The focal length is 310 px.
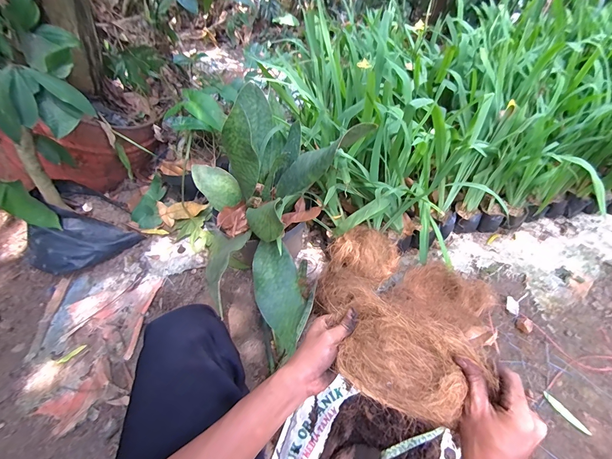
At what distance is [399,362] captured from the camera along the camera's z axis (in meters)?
0.386

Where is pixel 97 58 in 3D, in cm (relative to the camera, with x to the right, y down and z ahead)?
(-61.5, -50.6, 92.4)

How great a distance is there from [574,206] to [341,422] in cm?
100.8

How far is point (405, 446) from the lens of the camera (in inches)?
23.83

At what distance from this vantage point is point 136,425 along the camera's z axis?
16.01 inches

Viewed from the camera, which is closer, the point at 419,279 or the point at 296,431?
the point at 296,431

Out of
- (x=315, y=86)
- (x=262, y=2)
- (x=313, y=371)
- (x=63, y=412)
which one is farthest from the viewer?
(x=262, y=2)

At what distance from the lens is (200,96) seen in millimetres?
1026

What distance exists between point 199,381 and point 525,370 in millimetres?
764

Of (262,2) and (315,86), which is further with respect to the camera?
(262,2)

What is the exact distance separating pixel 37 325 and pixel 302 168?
0.865 metres

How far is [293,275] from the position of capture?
69.4 centimetres

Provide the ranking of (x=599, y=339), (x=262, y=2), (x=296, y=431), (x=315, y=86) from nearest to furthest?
(x=296, y=431)
(x=599, y=339)
(x=315, y=86)
(x=262, y=2)

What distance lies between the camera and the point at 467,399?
0.369 meters

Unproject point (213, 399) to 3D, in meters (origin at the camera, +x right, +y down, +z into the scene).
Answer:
(-0.126, 0.231, 0.426)

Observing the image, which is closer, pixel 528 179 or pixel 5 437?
pixel 5 437

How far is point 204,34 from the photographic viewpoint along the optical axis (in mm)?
2347

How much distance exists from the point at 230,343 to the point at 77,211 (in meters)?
0.857

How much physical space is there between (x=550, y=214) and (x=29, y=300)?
5.479ft

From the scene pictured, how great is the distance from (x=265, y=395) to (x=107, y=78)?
1.186 metres

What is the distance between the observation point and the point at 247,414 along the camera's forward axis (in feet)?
1.257

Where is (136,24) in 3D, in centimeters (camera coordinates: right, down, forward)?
(-54.4, -66.0, 100.4)

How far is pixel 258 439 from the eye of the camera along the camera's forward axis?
0.381 meters
